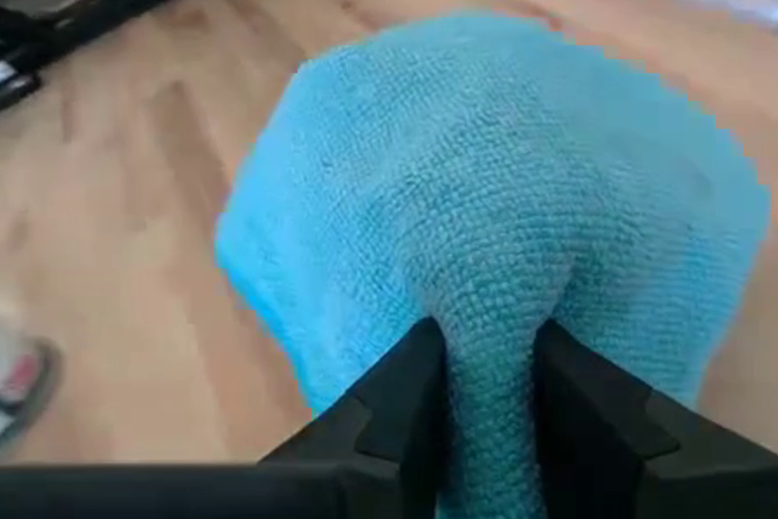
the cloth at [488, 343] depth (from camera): 9.5 centimetres
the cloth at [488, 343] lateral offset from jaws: 0.2 centimetres left
